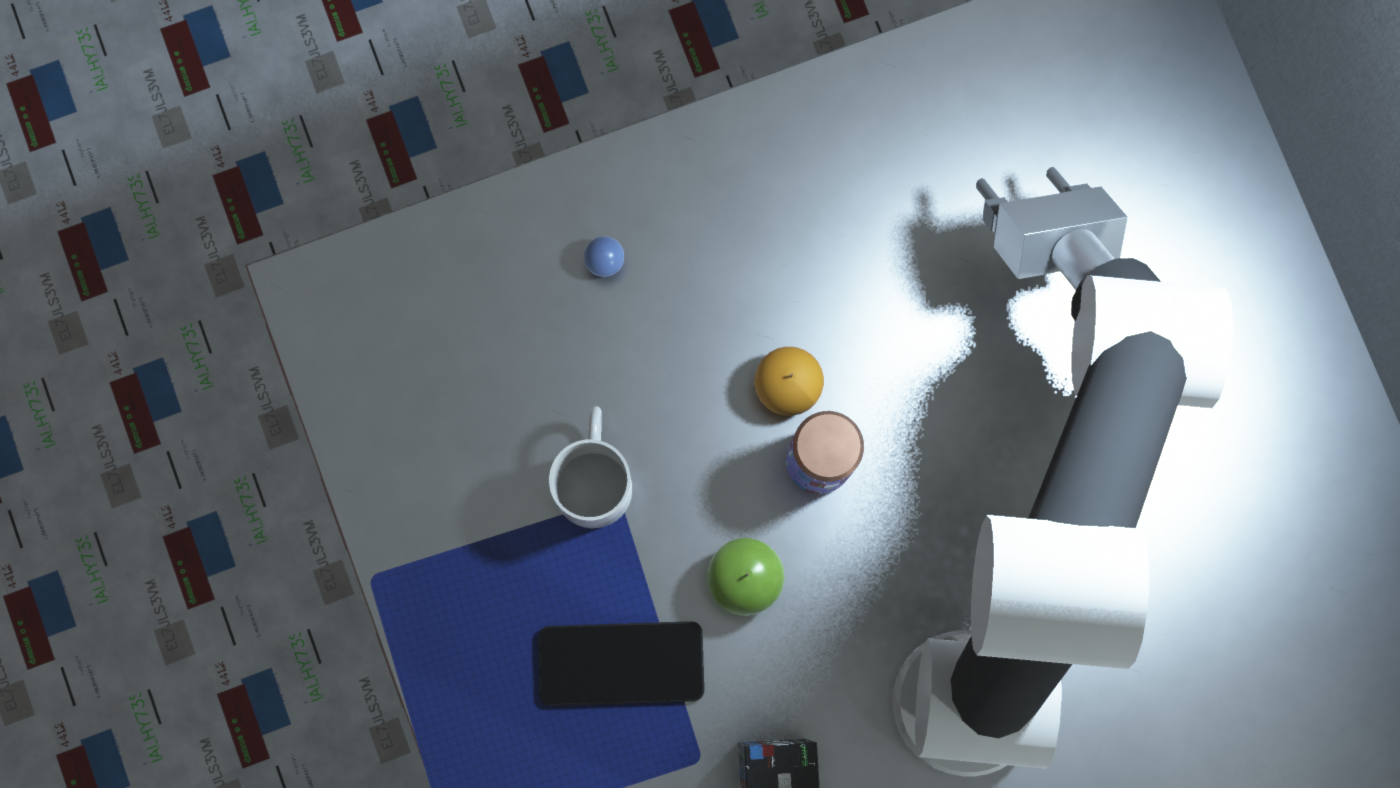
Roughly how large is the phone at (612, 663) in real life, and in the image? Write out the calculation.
True span ≈ 15.7 cm
Edges: (539, 666), (703, 661)
Apparent span = √((703 - 539)² + (666 - 661)²) = 164 px
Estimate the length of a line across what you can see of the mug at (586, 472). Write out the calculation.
True span ≈ 7.8 cm
Edges: (550, 490), (622, 455)
Apparent span = √((622 - 550)² + (490 - 455)²) = 80 px
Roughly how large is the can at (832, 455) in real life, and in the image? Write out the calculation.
True span ≈ 6.5 cm
Edges: (793, 436), (856, 468)
Apparent span = √((856 - 793)² + (468 - 436)²) = 71 px
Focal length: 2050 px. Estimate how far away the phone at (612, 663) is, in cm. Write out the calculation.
Distance = focal length · true span / apparent span = 2050 · 15.7 / 164 = 196.2 cm
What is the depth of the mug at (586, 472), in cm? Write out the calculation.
Distance = focal length · true span / apparent span = 2050 · 7.8 / 80 = 199.9 cm
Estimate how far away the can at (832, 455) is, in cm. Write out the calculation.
Distance = focal length · true span / apparent span = 2050 · 6.5 / 71 = 187.7 cm
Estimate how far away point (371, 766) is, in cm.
272.2
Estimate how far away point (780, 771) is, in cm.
180.1
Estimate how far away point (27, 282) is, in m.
2.809
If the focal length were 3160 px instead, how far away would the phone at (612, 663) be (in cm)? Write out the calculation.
Distance = focal length · true span / apparent span = 3160 · 15.7 / 164 = 302.5 cm
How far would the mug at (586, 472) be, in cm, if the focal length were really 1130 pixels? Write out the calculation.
Distance = focal length · true span / apparent span = 1130 · 7.8 / 80 = 110.2 cm
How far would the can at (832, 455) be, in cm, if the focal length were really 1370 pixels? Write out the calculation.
Distance = focal length · true span / apparent span = 1370 · 6.5 / 71 = 125.4 cm
